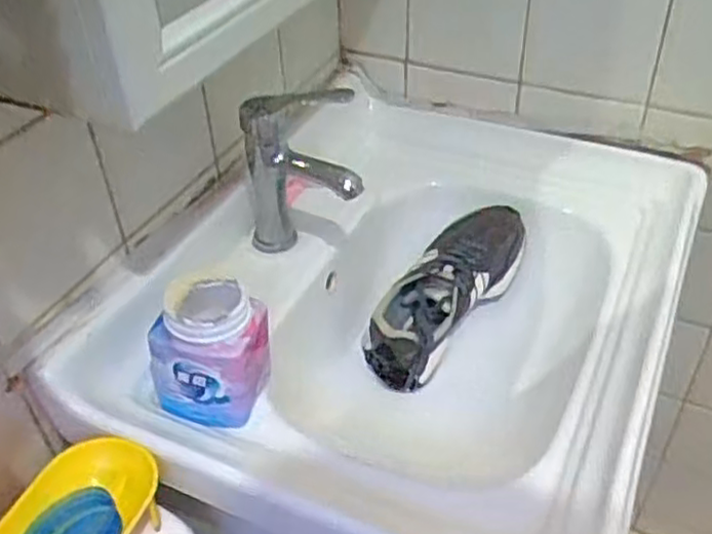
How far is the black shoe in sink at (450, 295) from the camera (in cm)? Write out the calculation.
Endpoints: (516, 210), (376, 375)
Actual size ≈ 25.5 cm
Size in the image = √((516 - 376)² + (375 - 210)²) = 216 px
Focal length ≈ 730 px
Depth = focal length · actual size / size in the image = 730 · 25.5 / 216 = 86.2 cm
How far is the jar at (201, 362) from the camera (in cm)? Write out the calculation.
Endpoints: (208, 278), (208, 426)
Actual size ≈ 13.2 cm
Size in the image = 426 - 278 = 148 px
Depth = focal length · actual size / size in the image = 730 · 13.2 / 148 = 65.1 cm
